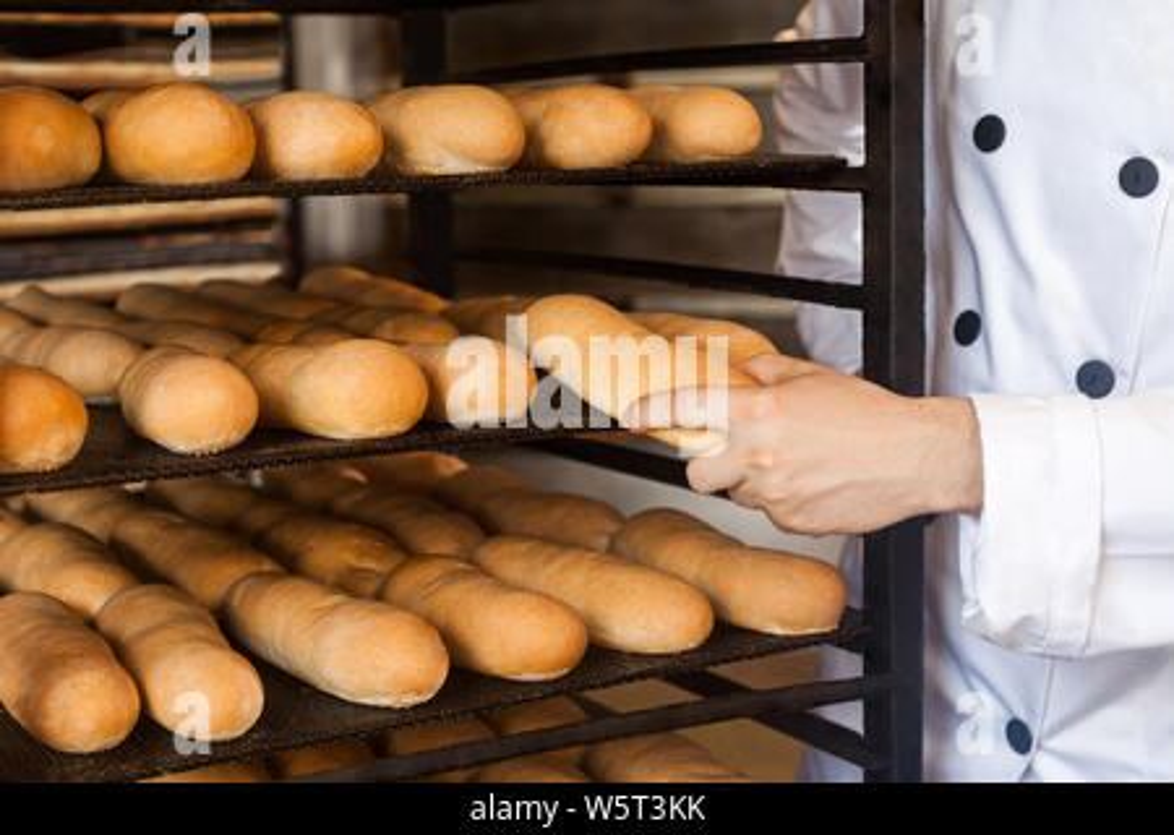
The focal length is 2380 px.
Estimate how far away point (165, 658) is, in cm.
109.1
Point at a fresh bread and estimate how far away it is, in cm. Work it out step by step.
Location: (603, 593)
Edges: (478, 546), (708, 632)
Span in the image = √((708 − 478)² + (632 − 546)²) = 246 px
Physical span ≈ 12.3 cm
Depth = focal length × physical span ÷ span in the image = 2380 × 12.3 ÷ 246 = 119.0 cm
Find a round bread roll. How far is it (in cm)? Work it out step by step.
Location: (450, 129)
Edges: (379, 123), (525, 136)
Span in the image = √((525 − 379)² + (136 − 123)²) = 147 px
Physical span ≈ 7.3 cm
Depth = focal length × physical span ÷ span in the image = 2380 × 7.3 ÷ 147 = 118.2 cm
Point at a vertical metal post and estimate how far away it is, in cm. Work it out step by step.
Location: (429, 204)
Edges: (421, 9), (434, 290)
Span in the image = √((434 − 421)² + (290 − 9)²) = 281 px
Physical span ≈ 17.9 cm
Depth = focal length × physical span ÷ span in the image = 2380 × 17.9 ÷ 281 = 151.6 cm
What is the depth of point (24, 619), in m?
1.133
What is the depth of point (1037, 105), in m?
1.185
